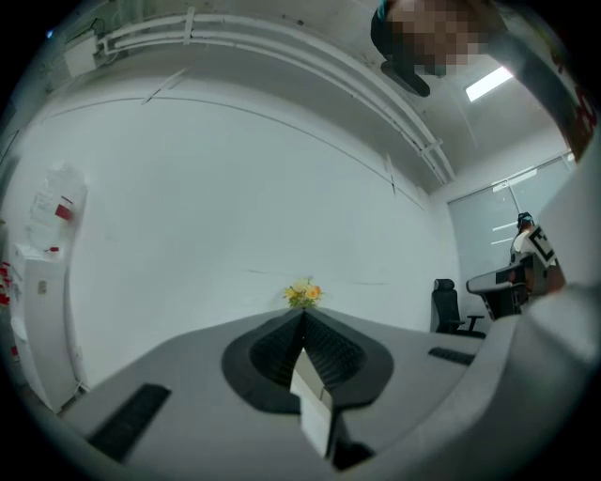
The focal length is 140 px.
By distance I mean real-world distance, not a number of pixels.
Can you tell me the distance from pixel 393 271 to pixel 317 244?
73.7 centimetres

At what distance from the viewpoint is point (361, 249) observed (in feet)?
2.89

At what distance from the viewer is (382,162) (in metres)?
1.39

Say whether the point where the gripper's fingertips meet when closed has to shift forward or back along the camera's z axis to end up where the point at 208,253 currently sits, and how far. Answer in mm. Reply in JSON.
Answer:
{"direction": "forward", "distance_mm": 411}

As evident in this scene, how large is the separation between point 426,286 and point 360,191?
1368 millimetres

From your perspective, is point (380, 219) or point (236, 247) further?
point (380, 219)

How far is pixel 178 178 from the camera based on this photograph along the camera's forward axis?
50.9 centimetres

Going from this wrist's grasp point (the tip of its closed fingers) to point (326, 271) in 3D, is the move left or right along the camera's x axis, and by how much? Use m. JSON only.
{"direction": "right", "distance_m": 0.131}

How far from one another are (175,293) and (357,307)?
36.49 inches

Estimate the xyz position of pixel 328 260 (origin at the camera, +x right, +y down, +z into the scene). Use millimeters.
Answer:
(151, 112, 756)

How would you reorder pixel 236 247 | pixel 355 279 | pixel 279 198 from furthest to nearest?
pixel 355 279 → pixel 279 198 → pixel 236 247

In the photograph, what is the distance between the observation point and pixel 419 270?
1222mm

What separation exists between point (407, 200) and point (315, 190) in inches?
51.05

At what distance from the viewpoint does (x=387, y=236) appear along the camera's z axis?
3.429ft

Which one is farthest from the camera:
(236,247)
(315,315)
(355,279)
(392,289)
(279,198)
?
(392,289)

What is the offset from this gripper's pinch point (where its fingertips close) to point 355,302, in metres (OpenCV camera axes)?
(0.322, 0.324, 0.668)

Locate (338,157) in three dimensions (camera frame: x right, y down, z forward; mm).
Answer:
(298, -647, 995)

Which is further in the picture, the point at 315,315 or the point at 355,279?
the point at 355,279

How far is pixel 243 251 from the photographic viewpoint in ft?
1.92

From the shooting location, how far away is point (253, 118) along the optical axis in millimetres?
744

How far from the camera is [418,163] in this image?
80.42 inches

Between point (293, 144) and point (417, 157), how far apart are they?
8.547 feet

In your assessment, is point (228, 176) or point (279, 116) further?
point (279, 116)

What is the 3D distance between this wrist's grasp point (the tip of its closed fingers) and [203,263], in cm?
56.3

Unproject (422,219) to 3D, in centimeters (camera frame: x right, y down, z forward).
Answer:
(159.7, -27.3, 151.6)

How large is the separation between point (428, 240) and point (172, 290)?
244.5 cm

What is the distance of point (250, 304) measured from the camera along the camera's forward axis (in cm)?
54.9
